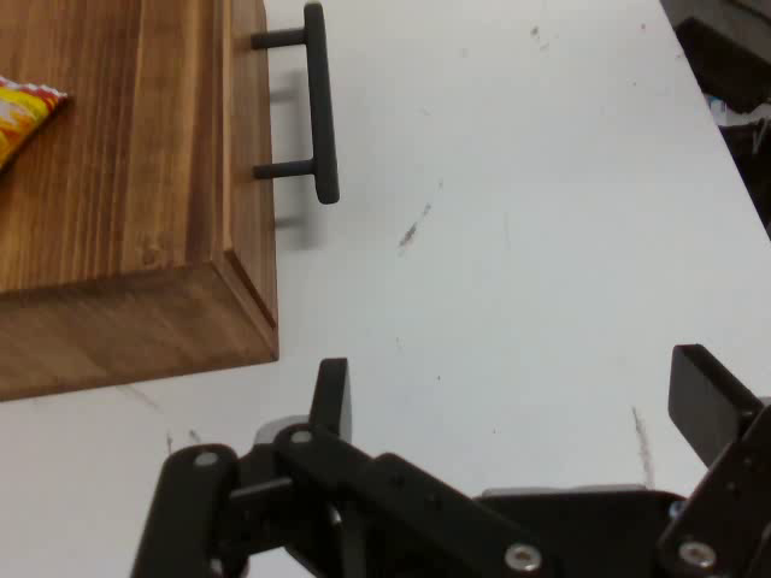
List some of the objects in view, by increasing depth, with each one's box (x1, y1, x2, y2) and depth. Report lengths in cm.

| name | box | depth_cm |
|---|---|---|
| wooden box | [0, 0, 278, 400] | 38.8 |
| yellow snack bag | [0, 76, 66, 169] | 41.5 |

